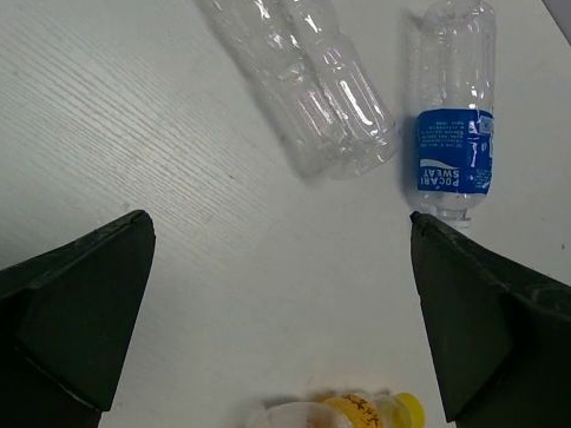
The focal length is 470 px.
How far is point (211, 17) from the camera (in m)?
0.32
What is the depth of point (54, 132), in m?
0.27
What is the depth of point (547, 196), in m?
0.54
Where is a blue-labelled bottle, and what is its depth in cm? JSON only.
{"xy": [453, 94], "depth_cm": 38.8}
